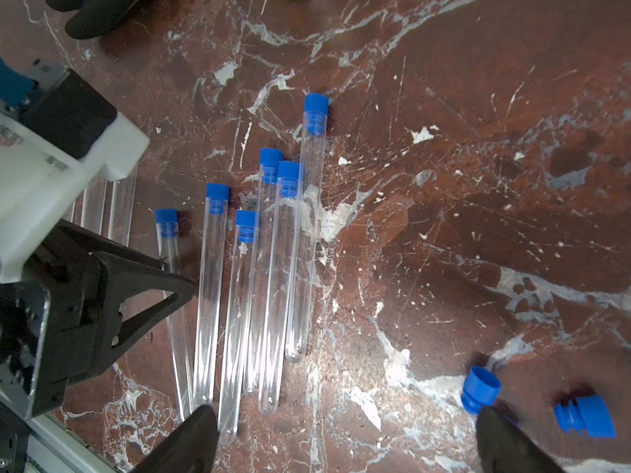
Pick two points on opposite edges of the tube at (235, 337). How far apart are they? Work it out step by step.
Physical span: about 16.6 cm
Endpoints: (226, 445), (246, 210)
Span in the image = sqrt((246 - 226)^2 + (445 - 210)^2) = 236 px
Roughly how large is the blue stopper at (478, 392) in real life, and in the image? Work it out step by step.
Physical span: about 2.3 cm
Endpoints: (468, 412), (489, 371)
Span in the image = sqrt((489 - 468)^2 + (412 - 371)^2) = 46 px
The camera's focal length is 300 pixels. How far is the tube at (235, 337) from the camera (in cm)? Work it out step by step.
Depth = focal length * physical span / span in the image = 300 * 16.6 / 236 = 21.1 cm
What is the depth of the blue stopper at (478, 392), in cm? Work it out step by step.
Depth = focal length * physical span / span in the image = 300 * 2.3 / 46 = 15.0 cm
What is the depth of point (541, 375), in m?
0.15
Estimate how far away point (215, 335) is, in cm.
22.7
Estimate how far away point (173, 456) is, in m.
0.07
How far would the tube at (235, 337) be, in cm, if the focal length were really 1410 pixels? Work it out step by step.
Depth = focal length * physical span / span in the image = 1410 * 16.6 / 236 = 99.2 cm
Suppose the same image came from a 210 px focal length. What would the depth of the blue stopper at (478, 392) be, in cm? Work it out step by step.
Depth = focal length * physical span / span in the image = 210 * 2.3 / 46 = 10.5 cm
